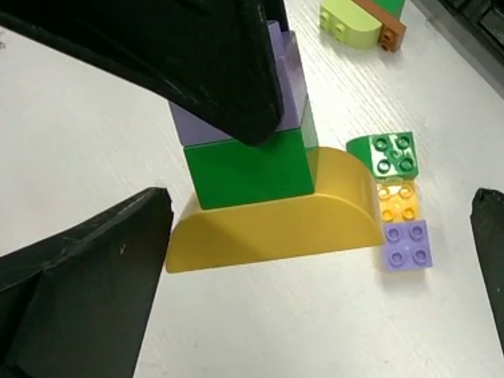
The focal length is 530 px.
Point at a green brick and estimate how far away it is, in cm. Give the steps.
Position in the image: (387, 154)
Endpoints: (380, 135), (384, 179)
Span in the image = √((384 - 380)² + (179 - 135)²) = 44 px
Real span ≈ 3.1 cm
Depth = focal length · real span / span in the image = 530 · 3.1 / 44 = 37.3 cm
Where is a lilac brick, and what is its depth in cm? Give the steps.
Position in the image: (405, 238)
Endpoints: (403, 222), (409, 269)
Span in the image = √((409 - 403)² + (269 - 222)²) = 47 px
Real span ≈ 3.1 cm
Depth = focal length · real span / span in the image = 530 · 3.1 / 47 = 35.0 cm
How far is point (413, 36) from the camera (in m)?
0.433
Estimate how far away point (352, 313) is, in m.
0.364
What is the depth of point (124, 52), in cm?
11.3
